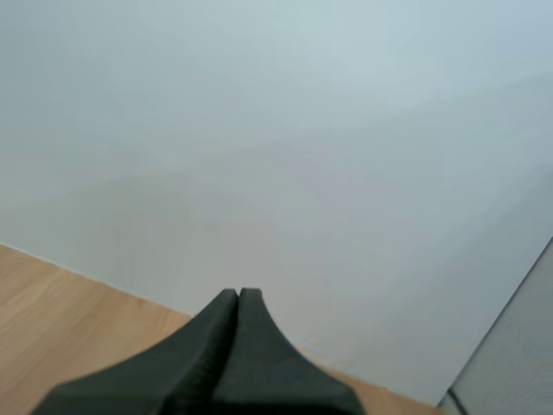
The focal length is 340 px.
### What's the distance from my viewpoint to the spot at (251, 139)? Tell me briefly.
In this image, the depth of the spot at (251, 139) is roughly 0.451 m.

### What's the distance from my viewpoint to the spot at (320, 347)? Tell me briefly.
In this image, the depth of the spot at (320, 347) is roughly 0.547 m.

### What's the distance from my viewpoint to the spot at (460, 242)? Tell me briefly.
In this image, the depth of the spot at (460, 242) is roughly 0.476 m.

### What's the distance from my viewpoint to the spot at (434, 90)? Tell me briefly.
In this image, the depth of the spot at (434, 90) is roughly 0.410 m.

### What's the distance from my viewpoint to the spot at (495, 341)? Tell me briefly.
In this image, the depth of the spot at (495, 341) is roughly 0.502 m.

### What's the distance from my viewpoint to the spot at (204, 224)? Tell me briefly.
In this image, the depth of the spot at (204, 224) is roughly 0.487 m.

